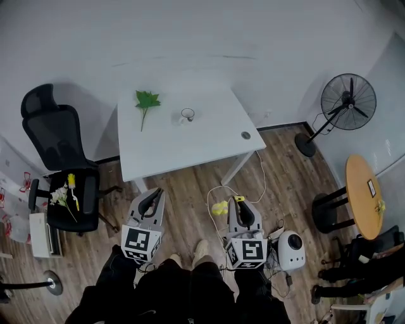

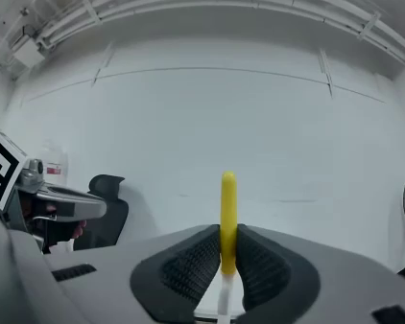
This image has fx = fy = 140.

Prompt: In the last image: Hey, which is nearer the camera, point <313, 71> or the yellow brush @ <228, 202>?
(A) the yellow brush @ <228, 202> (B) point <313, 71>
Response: (A) the yellow brush @ <228, 202>

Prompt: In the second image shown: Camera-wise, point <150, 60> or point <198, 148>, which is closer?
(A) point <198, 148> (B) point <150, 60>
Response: (A) point <198, 148>

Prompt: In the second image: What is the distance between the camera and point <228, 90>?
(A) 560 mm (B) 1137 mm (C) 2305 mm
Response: (B) 1137 mm

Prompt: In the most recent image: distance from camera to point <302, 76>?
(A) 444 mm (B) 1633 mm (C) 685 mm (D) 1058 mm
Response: (D) 1058 mm

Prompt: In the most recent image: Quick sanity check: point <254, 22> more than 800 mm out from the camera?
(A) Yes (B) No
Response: (A) Yes

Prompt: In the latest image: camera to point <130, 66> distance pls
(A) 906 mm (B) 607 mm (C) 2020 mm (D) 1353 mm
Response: (D) 1353 mm

